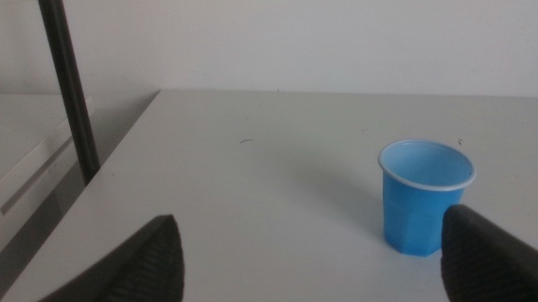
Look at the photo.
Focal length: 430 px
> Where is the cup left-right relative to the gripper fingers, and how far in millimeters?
103 mm to the right.
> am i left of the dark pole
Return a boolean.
False
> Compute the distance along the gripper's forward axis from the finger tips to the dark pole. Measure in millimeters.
Approx. 308 mm.
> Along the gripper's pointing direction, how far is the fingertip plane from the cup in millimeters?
Approx. 224 mm.
